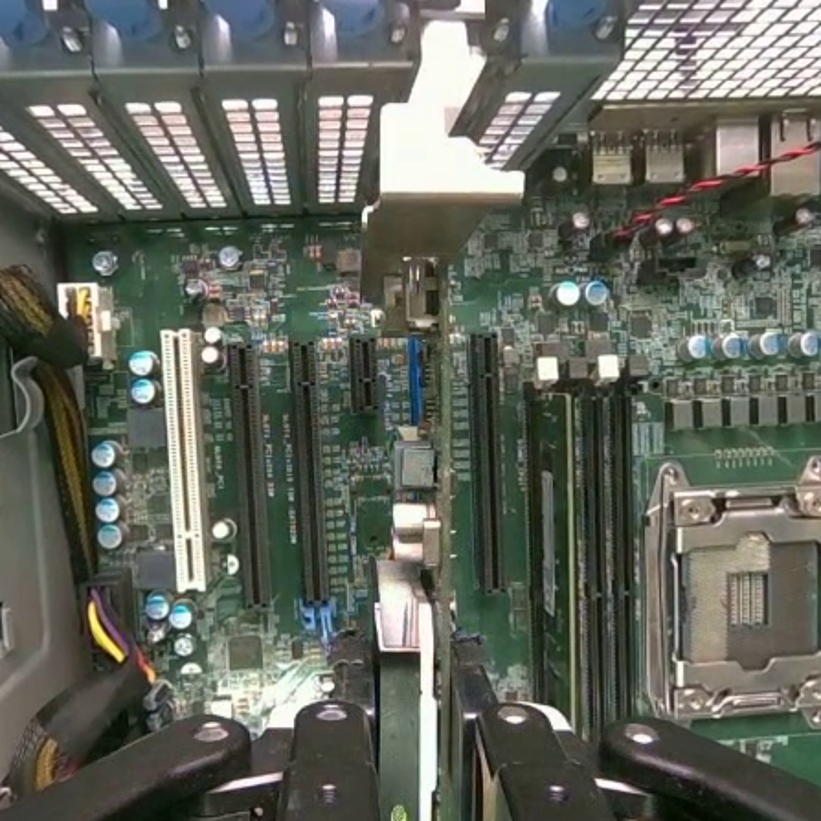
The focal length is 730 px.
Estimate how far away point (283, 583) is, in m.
0.250
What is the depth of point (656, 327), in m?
0.253
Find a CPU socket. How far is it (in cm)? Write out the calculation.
Location: (744, 561)
Edges: (744, 488), (747, 714)
Apparent size = √((747 - 744)² + (714 - 488)²) = 226 px
Real size ≈ 8.3 cm
Depth = focal length × real size / apparent size = 730 × 8.3 / 226 = 26.8 cm
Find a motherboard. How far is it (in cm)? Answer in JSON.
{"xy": [671, 403], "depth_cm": 25.3}
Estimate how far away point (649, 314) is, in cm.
25.3
